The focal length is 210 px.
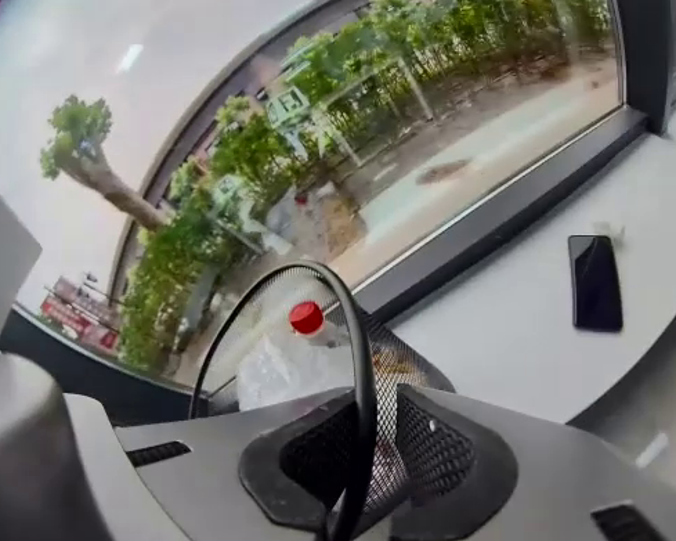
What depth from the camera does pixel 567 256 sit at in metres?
0.193

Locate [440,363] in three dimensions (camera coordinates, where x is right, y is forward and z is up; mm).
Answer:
(142, 255, -133)

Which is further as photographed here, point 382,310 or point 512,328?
point 382,310

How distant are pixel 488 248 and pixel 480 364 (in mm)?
177

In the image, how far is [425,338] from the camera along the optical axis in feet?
0.949

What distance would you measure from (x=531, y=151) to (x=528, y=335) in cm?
33.1

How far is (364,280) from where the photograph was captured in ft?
1.200

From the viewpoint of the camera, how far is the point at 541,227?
0.236 metres

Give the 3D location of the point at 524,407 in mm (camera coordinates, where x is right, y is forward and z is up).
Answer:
(215, 155, -164)

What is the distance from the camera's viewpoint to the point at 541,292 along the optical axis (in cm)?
20.4

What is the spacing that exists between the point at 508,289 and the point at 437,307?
11.2 cm

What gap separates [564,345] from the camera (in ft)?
0.511

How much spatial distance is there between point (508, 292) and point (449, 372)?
0.475 ft

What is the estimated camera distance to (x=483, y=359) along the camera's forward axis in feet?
0.718

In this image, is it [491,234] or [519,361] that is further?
[491,234]

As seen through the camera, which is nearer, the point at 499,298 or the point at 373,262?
the point at 499,298

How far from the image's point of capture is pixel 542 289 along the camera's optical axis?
0.204m
